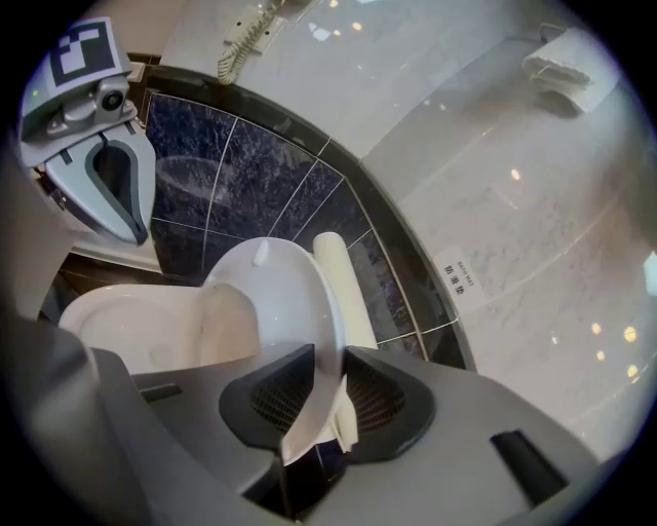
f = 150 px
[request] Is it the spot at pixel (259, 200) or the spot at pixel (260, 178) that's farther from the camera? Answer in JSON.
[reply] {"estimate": "spot at pixel (259, 200)"}
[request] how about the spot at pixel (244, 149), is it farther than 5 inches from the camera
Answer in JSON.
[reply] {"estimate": true}
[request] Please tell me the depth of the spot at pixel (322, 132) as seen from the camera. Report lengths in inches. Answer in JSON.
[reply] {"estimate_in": 12.3}
